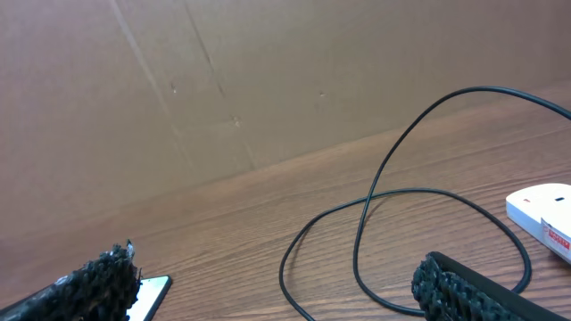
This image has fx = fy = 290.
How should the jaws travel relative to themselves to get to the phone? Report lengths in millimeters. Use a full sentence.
Getting the fingertips onto the phone requires moving 180 mm left, 257 mm down and 219 mm forward.
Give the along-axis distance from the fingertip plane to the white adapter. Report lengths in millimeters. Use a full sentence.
Looking down the gripper's axis, the fingertips are behind the white adapter by 165 mm.
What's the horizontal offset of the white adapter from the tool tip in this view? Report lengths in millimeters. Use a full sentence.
The lateral offset of the white adapter from the gripper fingertips is 247 mm right.
